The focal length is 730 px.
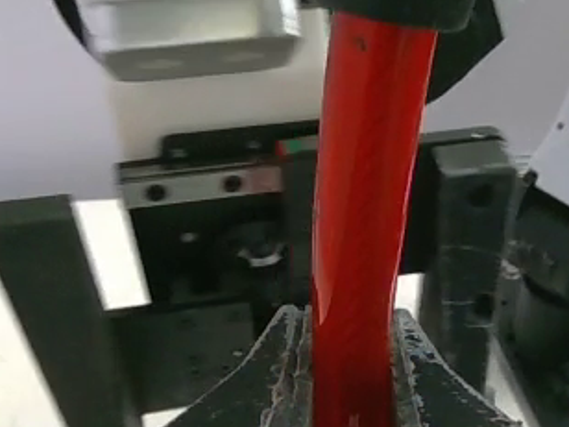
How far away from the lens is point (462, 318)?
0.631ft

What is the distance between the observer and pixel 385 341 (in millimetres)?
109

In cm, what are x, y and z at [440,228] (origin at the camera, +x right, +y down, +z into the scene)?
(4.1, 0.4, 18.5)

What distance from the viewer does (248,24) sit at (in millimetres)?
152

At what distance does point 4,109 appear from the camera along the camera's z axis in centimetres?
72.4

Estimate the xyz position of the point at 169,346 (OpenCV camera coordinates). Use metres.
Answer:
(-0.034, 0.039, 0.217)

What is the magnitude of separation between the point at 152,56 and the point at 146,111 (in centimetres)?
3.2

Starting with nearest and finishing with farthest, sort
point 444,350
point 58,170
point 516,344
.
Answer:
point 444,350, point 516,344, point 58,170

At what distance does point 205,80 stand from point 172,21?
0.029m

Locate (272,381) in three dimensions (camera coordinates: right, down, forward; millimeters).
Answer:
(-2, 23, 101)

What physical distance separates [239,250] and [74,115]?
570 millimetres

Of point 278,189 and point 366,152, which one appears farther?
point 278,189

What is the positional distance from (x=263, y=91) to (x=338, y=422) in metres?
0.094

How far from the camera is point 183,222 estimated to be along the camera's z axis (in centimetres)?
20.1

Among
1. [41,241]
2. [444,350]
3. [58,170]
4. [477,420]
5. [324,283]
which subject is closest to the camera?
[477,420]

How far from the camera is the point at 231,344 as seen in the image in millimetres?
220

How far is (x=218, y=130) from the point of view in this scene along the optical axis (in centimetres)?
19.0

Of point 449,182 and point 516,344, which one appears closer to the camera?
point 449,182

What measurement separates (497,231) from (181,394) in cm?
11.0

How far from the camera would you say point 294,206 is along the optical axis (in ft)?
0.634

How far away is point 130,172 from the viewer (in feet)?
0.633

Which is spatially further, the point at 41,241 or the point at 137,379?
the point at 137,379
